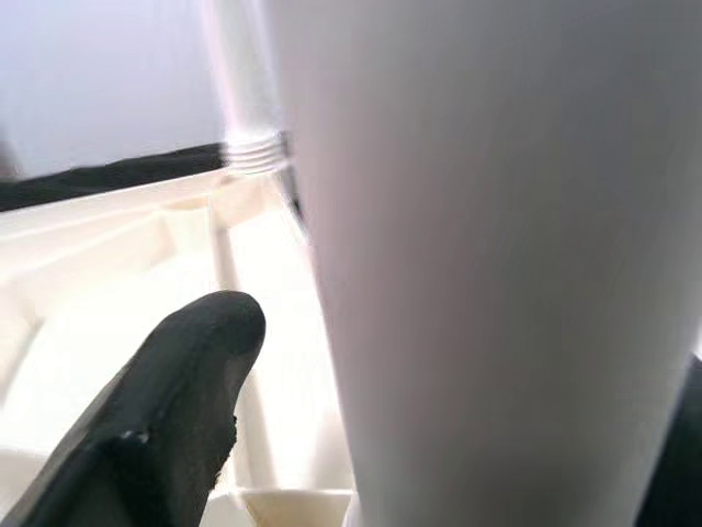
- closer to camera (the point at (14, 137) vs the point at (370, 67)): the point at (370, 67)
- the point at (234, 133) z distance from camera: 12.7 in
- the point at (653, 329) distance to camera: 2.3 in
